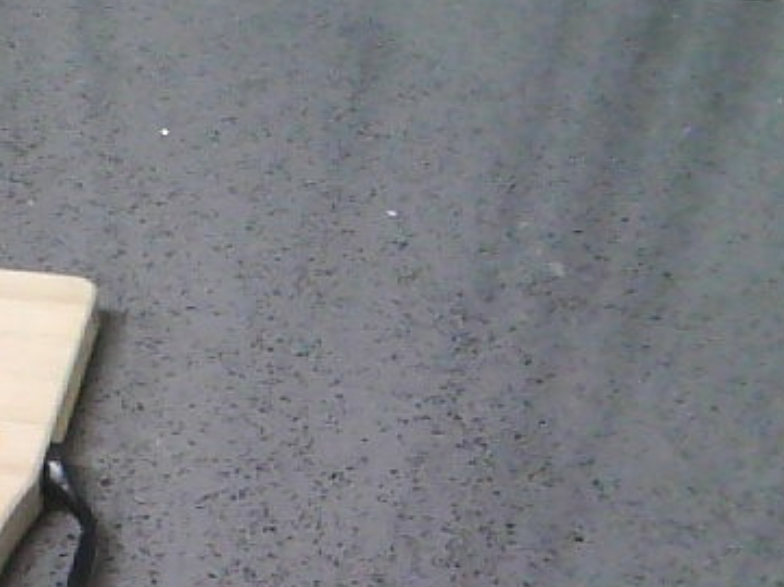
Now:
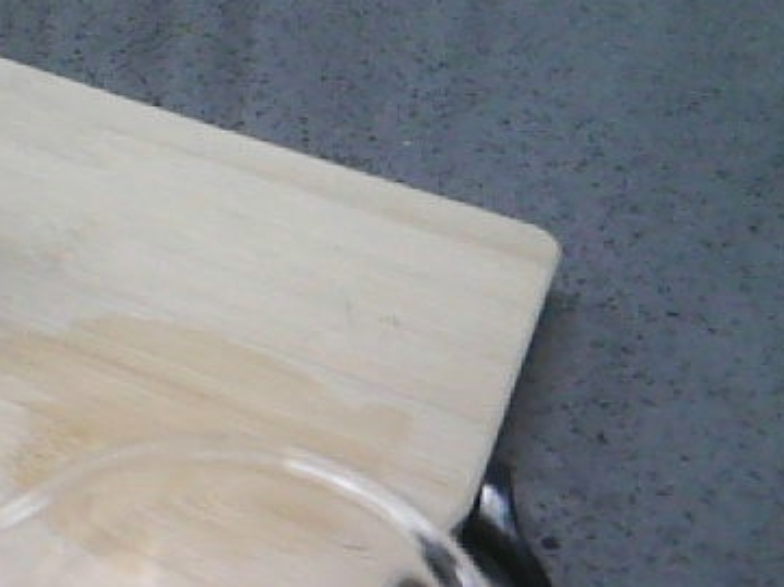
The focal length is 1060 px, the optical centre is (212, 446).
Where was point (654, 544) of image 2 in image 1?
[169, 466]
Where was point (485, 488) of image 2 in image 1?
[49, 462]
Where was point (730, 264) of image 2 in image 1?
[232, 260]
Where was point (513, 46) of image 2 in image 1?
[85, 116]
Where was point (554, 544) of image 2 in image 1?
[109, 482]
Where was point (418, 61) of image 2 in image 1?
[12, 148]
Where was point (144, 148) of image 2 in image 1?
out of view
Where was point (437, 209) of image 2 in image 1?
[13, 281]
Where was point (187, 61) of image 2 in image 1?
out of view
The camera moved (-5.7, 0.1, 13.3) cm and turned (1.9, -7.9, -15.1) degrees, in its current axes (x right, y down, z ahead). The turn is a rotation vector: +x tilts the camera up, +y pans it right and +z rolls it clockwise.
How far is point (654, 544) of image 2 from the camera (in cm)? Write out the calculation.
In image 1: (169, 466)
Lens distortion: small
With the camera's turn undone = (169, 466) rotated by (-1.9, 7.9, 15.1) degrees = (305, 508)
Disparity in x = 305 - 654 = -349 px
Pixels from centre = 305 - 212 = 93 px
Depth = (focal length · move right - pixels from centre · move ahead) / disparity = (1060 · (-5.7) - 93 · 13.3) / (-349) = (-6042 - 1236.9) / (-349) = -7278.9 / (-349) = 20.9 cm
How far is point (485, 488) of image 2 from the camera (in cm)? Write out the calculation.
In image 1: (49, 462)
Lens distortion: small
With the camera's turn undone = (49, 462) rotated by (-1.9, 7.9, 15.1) degrees = (192, 473)
Disparity in x = 192 - 485 = -293 px
Pixels from centre = 192 - 212 = -20 px
Depth = (focal length · move right - pixels from centre · move ahead) / disparity = (1060 · (-5.7) - (-20) · 13.3) / (-293) = (-6042 - (-266)) / (-293) = -5776 / (-293) = 19.7 cm
